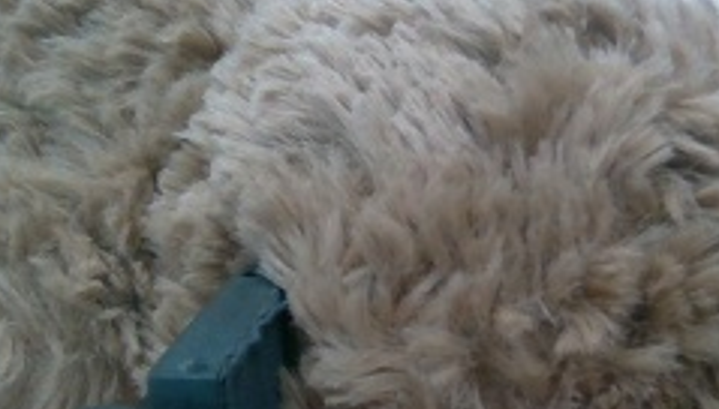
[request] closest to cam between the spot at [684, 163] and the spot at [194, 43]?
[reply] Pretty sure it's the spot at [684, 163].
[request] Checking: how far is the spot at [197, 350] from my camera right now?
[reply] I'd estimate 0.073 metres.
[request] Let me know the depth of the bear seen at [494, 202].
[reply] Its depth is about 0.080 metres.
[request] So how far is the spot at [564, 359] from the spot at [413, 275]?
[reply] ~0.021 metres
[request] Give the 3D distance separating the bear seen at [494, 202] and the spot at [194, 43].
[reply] They're about 0.069 metres apart.
